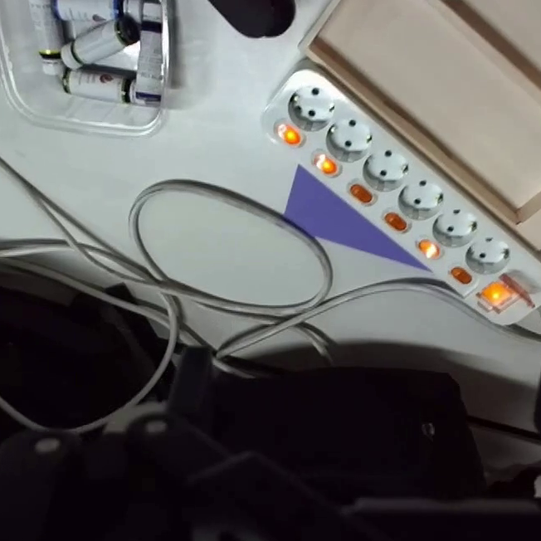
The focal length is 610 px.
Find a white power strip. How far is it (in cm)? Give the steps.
Position in the image: (337, 139)
Edge pixels: (277, 92), (537, 305)
Size in pixels = √((537 - 277)² + (305 - 92)²) = 336 px
Real size ≈ 30.7 cm
Distance from the camera = focal length × real size / size in pixels = 610 × 30.7 / 336 = 55.7 cm
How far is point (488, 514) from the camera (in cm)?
9.5
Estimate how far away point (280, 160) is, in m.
0.591
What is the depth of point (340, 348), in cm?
70.3
